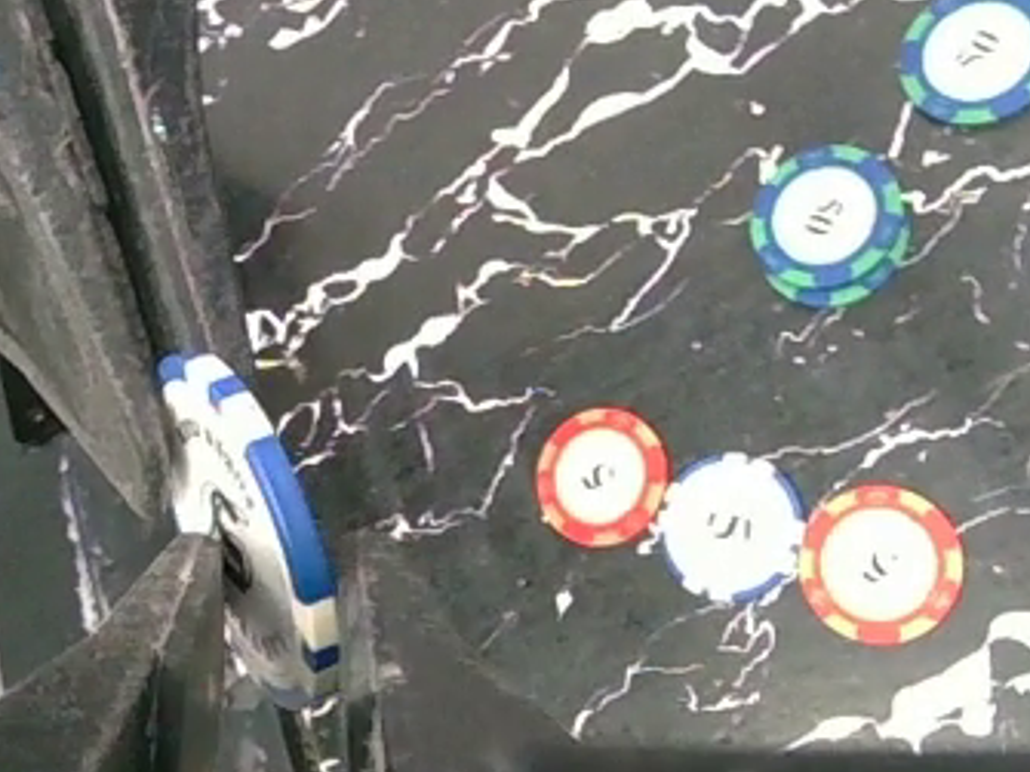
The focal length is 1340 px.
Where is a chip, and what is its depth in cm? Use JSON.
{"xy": [887, 542], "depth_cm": 33.5}
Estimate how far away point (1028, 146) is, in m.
0.34
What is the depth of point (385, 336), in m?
0.44
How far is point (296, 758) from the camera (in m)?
0.43
